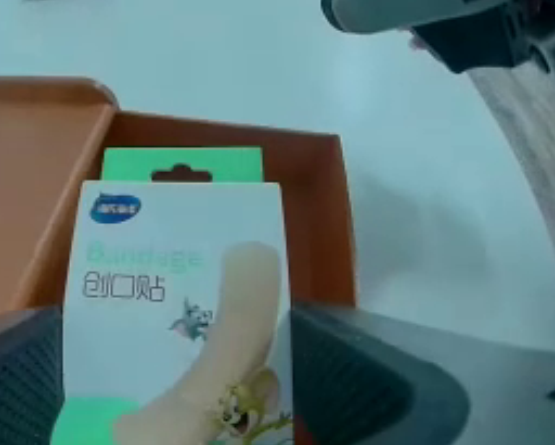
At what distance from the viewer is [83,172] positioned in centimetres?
14.2

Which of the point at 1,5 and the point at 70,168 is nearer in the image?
the point at 70,168

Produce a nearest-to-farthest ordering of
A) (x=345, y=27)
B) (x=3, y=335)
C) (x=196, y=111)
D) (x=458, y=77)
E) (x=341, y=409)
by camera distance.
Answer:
(x=3, y=335) < (x=341, y=409) < (x=345, y=27) < (x=196, y=111) < (x=458, y=77)

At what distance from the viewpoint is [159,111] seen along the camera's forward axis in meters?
0.27

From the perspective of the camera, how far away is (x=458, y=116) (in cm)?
32.9

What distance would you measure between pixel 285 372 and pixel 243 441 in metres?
0.02

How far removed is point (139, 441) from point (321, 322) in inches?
2.33

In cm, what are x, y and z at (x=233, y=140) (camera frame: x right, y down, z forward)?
(-2.4, -4.7, 18.4)

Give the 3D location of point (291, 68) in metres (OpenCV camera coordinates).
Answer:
(0.021, -0.161, 0.329)

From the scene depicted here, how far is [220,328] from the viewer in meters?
0.09

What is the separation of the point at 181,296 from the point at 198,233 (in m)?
0.02

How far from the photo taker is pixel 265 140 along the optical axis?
18.8cm

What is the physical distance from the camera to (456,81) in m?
0.36

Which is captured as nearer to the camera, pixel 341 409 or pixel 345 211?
pixel 341 409

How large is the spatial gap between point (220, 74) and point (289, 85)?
0.07 metres

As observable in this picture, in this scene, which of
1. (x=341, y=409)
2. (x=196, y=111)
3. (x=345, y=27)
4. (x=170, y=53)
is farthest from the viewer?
(x=170, y=53)

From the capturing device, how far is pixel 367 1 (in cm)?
12.8

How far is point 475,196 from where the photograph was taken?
0.914 feet

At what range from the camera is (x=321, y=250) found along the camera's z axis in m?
0.19

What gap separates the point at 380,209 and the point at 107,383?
22.0 centimetres

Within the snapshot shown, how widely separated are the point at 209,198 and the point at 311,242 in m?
0.11

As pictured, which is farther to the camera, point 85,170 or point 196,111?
point 196,111

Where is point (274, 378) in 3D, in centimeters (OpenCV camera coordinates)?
(0.1, 4.4, 9.2)
